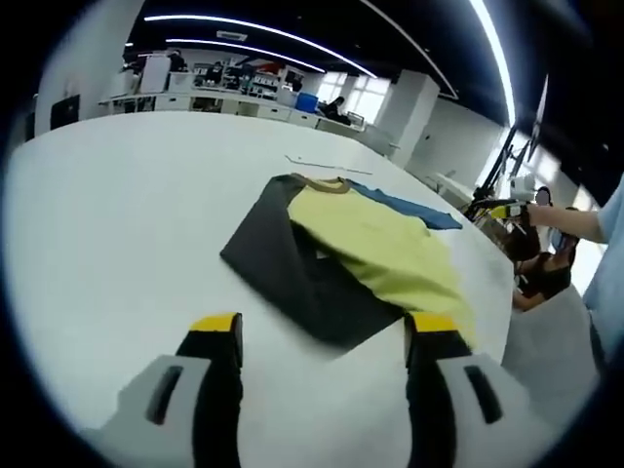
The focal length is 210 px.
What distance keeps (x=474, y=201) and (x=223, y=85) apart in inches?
250.57

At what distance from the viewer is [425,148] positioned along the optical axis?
4.27m

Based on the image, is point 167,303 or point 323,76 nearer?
point 167,303

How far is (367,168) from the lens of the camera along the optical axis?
0.68m

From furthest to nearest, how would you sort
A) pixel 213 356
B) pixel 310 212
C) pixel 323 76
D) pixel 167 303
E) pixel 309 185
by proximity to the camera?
pixel 323 76, pixel 309 185, pixel 310 212, pixel 167 303, pixel 213 356

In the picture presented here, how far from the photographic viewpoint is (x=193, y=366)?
0.05 meters

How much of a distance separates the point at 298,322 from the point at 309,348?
25mm

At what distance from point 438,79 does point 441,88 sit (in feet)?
1.35

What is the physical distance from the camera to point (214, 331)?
8.3 centimetres

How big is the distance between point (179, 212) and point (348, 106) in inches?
248.81

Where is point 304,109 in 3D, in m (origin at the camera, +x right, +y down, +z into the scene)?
(-0.208, -1.535, 2.292)

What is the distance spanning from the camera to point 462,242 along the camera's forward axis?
1.541 feet

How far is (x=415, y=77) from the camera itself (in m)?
3.08

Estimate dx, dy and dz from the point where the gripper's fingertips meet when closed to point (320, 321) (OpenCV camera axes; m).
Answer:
(0.002, 0.026, 0.036)

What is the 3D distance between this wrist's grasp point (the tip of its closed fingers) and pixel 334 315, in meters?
0.05

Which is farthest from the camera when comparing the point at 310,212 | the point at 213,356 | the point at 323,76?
the point at 323,76

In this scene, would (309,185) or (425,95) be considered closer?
(309,185)

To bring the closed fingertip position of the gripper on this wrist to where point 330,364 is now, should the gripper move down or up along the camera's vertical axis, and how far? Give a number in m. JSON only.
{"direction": "down", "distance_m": 0.053}

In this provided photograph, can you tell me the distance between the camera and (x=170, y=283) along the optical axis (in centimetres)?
13.7

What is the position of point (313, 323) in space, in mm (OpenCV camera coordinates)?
(-6, 76, 157)

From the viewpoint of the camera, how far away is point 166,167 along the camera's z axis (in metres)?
0.27

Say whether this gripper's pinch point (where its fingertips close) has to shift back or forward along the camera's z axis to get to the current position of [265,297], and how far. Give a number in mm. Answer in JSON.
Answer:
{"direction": "forward", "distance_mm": 41}

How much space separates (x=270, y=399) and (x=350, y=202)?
1.104 feet

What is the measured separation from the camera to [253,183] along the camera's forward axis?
32.5 cm

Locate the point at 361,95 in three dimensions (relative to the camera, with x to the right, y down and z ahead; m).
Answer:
(1.163, -3.919, 4.949)

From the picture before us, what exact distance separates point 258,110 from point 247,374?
7.907 ft

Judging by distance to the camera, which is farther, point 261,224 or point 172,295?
point 261,224
